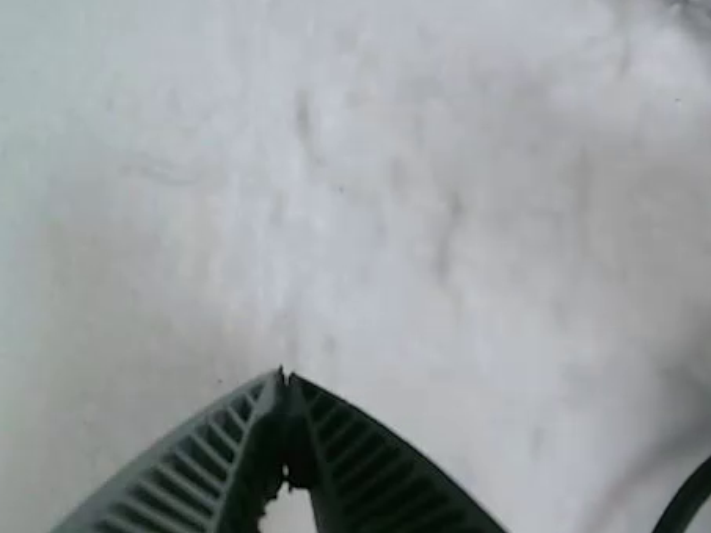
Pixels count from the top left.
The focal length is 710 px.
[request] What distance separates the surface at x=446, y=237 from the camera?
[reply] 168 millimeters
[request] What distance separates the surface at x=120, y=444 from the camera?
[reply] 172 millimeters
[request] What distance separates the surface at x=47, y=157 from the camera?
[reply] 194 millimeters
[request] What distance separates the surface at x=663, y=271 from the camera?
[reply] 157 millimeters
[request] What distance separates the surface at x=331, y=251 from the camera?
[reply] 172 millimeters
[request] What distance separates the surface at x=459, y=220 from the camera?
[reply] 168 millimeters
